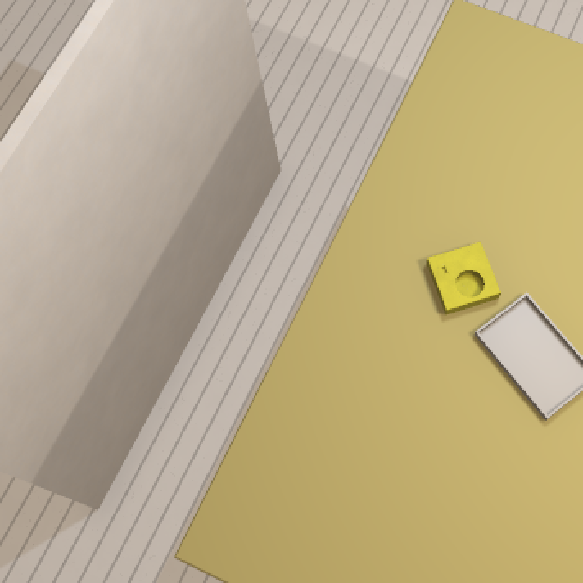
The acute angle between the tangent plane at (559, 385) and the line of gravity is 90 deg.
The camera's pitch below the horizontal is 71 deg.
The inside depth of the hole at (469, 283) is 1.4 centimeters.
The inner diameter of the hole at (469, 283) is 3.3 centimeters.
